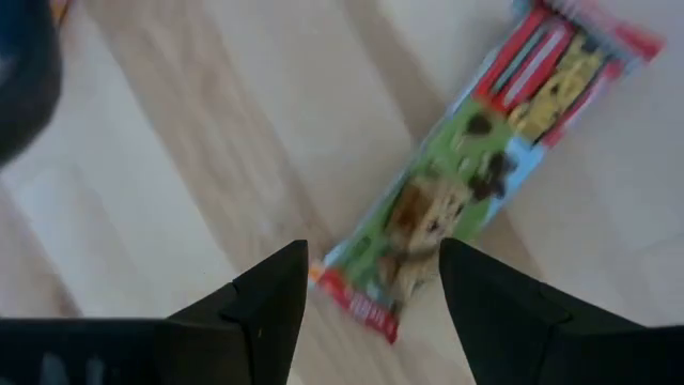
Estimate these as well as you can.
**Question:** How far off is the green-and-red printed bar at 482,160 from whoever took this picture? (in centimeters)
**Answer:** ~10.6 cm.

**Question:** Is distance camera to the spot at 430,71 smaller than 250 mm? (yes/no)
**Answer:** Yes.

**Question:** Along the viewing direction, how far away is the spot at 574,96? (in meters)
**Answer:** ~0.098 m.

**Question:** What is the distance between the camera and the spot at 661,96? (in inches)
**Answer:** ~4.1 in.

